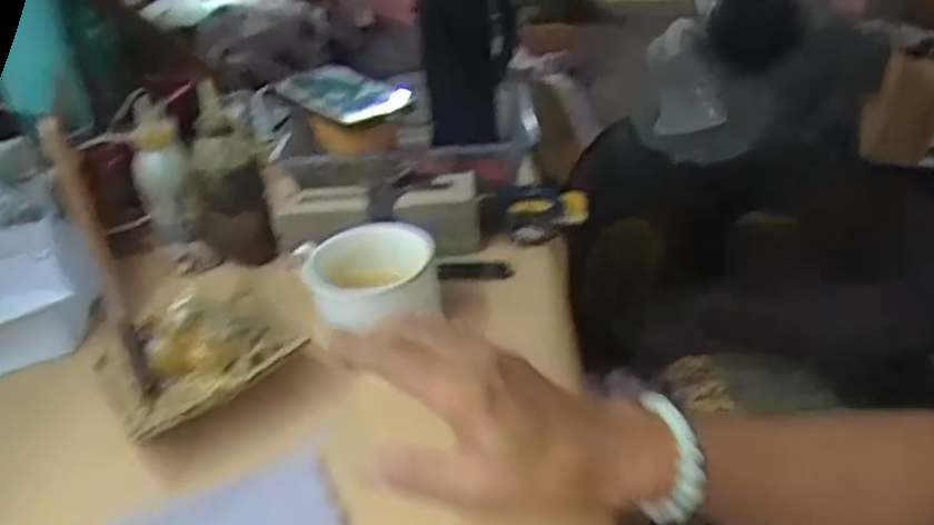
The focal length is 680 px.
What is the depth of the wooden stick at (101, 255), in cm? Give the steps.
Edges: (47, 117), (154, 390)
Physical size: about 17.3 cm
Size in the image = sqrt((154 - 47)^2 + (390 - 117)^2) = 293 px
Depth = focal length * physical size / size in the image = 680 * 17.3 / 293 = 40.2 cm
